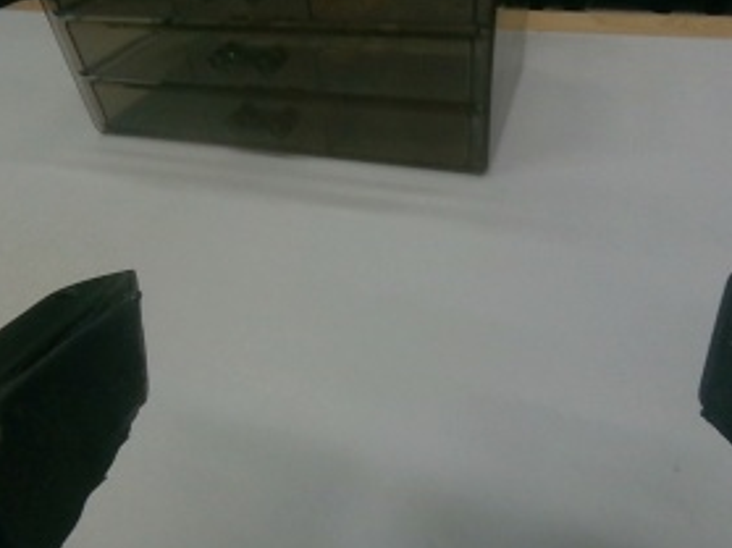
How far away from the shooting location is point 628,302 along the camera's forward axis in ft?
0.68

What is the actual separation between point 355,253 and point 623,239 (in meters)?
0.11

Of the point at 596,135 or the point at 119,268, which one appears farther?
the point at 596,135

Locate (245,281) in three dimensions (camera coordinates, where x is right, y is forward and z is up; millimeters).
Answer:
(-49, 233, -3)

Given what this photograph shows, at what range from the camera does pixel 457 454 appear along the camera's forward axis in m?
0.17

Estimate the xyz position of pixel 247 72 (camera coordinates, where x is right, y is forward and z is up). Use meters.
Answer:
(-0.058, 0.277, 0.099)

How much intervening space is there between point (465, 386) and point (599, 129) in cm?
17.6

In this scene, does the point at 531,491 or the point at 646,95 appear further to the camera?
the point at 646,95

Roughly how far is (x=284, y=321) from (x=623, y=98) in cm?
22.9

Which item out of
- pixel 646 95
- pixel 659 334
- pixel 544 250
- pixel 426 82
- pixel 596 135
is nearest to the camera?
pixel 659 334

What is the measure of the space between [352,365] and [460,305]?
0.155 ft

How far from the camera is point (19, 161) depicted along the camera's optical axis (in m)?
0.33

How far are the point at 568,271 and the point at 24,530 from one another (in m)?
0.20

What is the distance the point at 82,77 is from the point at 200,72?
81 millimetres

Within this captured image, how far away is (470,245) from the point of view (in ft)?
0.78

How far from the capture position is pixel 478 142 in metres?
0.26

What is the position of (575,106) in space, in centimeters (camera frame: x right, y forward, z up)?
(11.6, 31.2, 9.3)

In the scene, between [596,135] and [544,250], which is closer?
[544,250]

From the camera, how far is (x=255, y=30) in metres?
0.26

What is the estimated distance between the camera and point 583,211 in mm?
246

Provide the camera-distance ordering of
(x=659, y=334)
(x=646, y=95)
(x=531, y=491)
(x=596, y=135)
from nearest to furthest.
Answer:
(x=531, y=491)
(x=659, y=334)
(x=596, y=135)
(x=646, y=95)

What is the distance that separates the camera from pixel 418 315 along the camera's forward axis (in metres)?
0.21

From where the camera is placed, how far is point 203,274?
23.9cm
